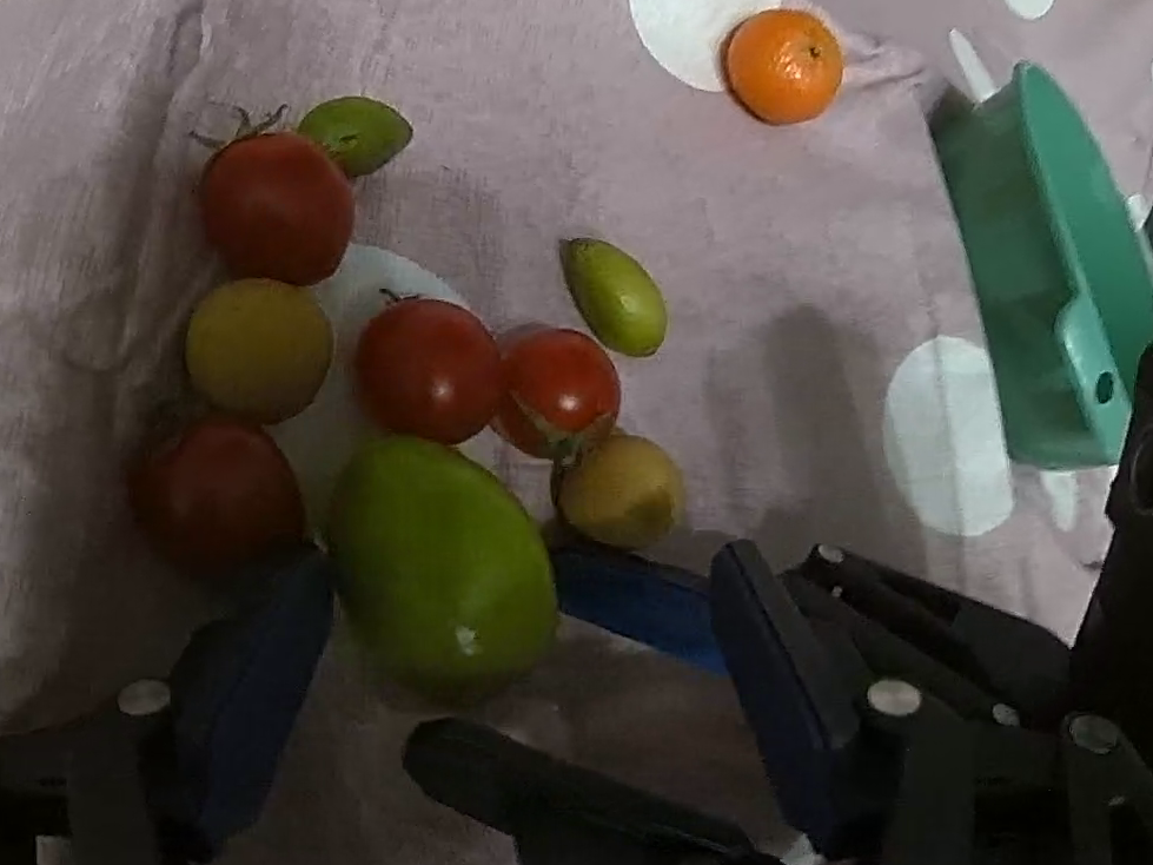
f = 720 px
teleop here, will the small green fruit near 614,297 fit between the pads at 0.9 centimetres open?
No.
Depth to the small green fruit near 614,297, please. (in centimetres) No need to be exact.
It's roughly 17 centimetres from the lens.
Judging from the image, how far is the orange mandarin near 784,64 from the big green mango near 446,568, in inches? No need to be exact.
Around 8 inches.
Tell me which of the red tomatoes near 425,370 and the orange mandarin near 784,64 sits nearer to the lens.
The red tomatoes is closer.
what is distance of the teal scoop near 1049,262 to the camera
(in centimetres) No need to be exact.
Roughly 22 centimetres from the viewpoint.
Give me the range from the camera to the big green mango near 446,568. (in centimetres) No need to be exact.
I'd say 11 centimetres.
